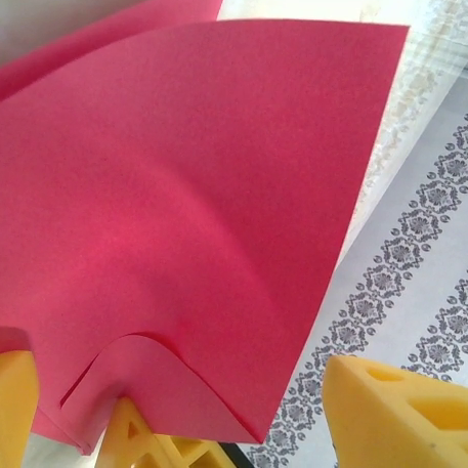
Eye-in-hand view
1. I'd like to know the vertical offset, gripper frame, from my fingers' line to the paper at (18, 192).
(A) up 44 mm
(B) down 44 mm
A
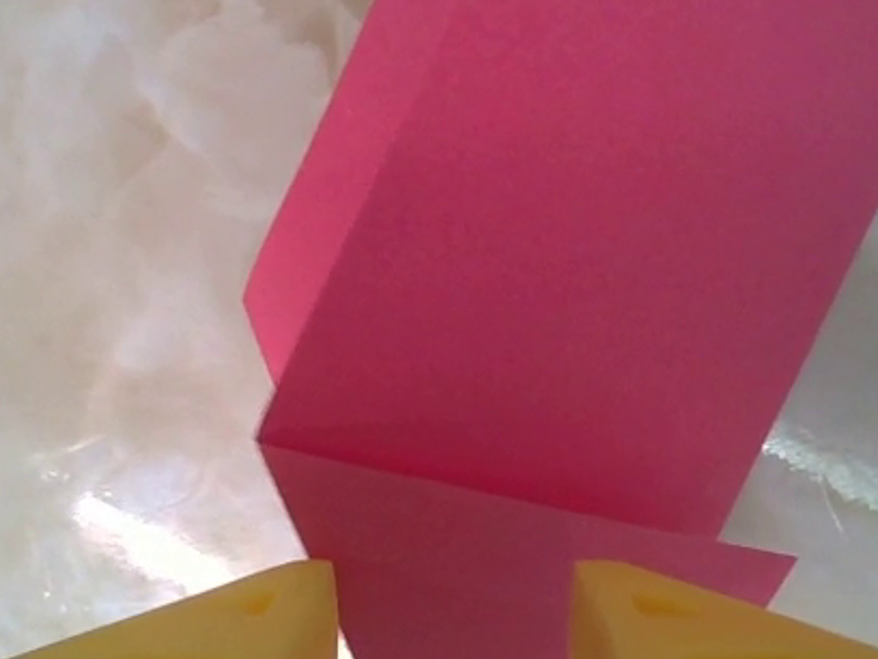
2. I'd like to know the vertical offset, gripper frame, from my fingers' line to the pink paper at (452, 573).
Up 2 mm
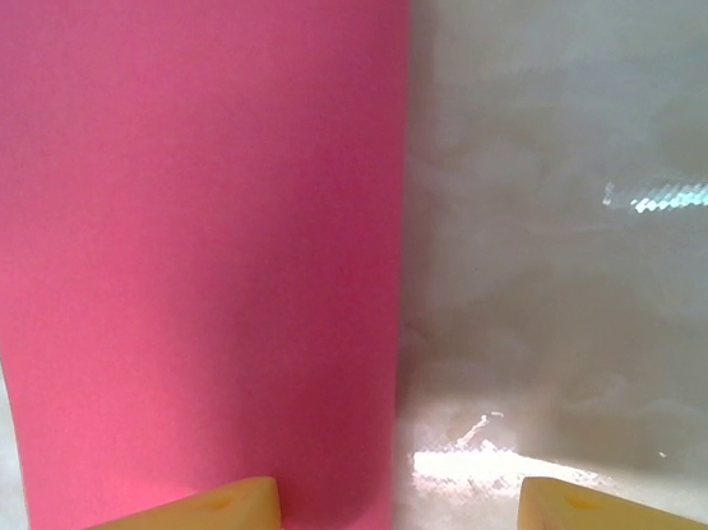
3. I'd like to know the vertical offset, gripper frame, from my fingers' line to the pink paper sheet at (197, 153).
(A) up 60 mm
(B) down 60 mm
A
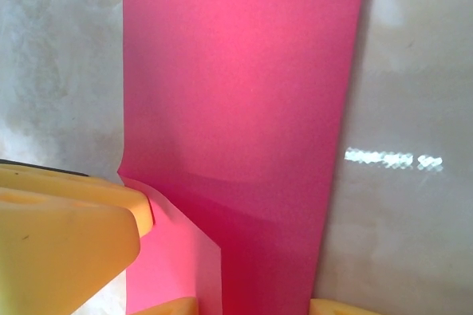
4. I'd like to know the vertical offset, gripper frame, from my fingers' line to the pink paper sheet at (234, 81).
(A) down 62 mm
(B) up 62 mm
B
